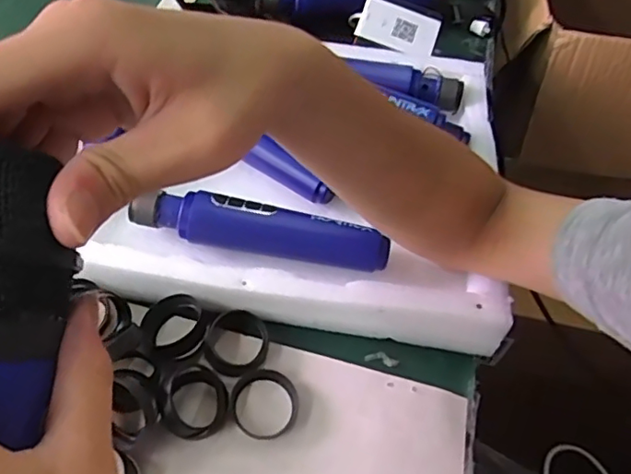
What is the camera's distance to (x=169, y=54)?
6.98 inches

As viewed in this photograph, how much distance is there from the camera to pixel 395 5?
580mm

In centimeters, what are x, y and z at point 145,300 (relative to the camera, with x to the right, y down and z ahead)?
(-12.4, 4.6, 41.0)

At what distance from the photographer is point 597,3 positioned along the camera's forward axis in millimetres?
992

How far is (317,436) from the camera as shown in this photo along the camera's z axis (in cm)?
37.4

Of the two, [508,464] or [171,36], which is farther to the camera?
[508,464]

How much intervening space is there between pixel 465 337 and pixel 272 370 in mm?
136

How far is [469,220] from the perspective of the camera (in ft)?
1.17

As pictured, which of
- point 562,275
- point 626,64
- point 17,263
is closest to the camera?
point 17,263

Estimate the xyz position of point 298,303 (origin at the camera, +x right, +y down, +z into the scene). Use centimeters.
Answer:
(-1.2, 4.6, 39.1)

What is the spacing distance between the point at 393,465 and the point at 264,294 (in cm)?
13.4

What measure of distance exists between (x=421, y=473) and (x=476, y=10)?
0.54 meters

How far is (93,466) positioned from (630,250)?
272mm

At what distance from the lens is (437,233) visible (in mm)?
359

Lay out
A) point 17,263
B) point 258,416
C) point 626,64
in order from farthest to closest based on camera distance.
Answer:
point 626,64 → point 258,416 → point 17,263

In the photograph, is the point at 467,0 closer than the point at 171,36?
No

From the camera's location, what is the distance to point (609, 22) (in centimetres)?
103.4

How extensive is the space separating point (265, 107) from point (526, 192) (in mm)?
231

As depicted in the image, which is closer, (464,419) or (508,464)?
(464,419)

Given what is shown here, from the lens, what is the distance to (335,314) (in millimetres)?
395

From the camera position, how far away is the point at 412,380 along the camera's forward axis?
39.7cm

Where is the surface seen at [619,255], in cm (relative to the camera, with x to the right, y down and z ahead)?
(15.6, 0.9, 30.4)

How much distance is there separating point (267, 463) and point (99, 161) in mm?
251
